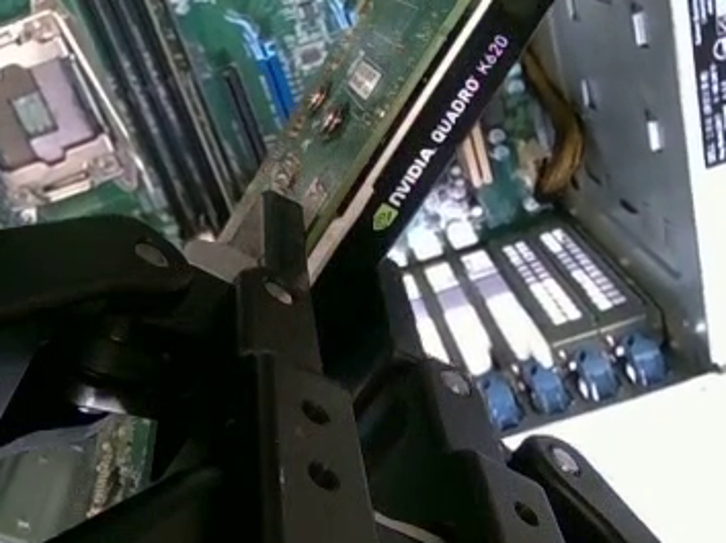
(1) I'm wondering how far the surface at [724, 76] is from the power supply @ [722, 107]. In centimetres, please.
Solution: 1.0 centimetres
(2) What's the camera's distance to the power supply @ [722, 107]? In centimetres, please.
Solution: 27.0 centimetres
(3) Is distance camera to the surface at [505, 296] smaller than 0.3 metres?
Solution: no
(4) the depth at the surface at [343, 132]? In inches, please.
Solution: 6.2 inches
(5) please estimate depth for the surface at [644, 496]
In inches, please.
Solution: 22.3 inches
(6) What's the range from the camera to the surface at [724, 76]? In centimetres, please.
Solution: 26.6 centimetres
